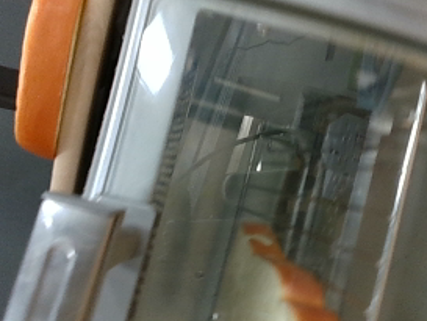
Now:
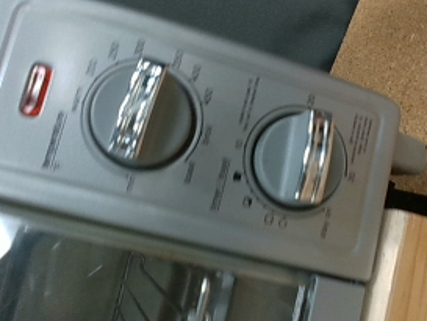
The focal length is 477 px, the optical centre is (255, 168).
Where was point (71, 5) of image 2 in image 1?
out of view
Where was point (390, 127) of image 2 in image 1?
out of view
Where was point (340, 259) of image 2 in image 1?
out of view
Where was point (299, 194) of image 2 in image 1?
out of view
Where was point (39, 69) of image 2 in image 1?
out of view
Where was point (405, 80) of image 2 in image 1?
out of view
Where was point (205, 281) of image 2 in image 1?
[422, 88]
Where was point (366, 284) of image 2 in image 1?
out of view
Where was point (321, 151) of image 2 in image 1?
out of view
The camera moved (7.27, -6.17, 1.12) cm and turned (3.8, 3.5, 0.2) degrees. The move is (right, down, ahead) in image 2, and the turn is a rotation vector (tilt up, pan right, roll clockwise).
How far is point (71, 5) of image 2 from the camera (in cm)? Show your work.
Same point in image 1: out of view, so can't triangulate
Depth by eye ~ 17.6 cm
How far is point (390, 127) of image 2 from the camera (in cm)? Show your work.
Same point in image 1: out of view, so can't triangulate
Depth by eye ~ 20.3 cm
